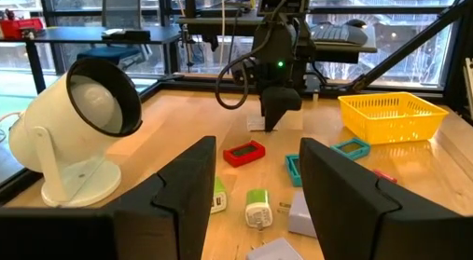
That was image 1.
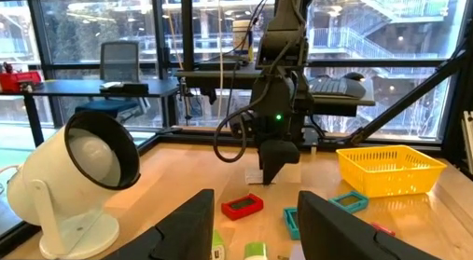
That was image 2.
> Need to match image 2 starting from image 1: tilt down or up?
up
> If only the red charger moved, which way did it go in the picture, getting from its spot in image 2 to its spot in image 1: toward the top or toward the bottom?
toward the top
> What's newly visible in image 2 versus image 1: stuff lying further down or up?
up
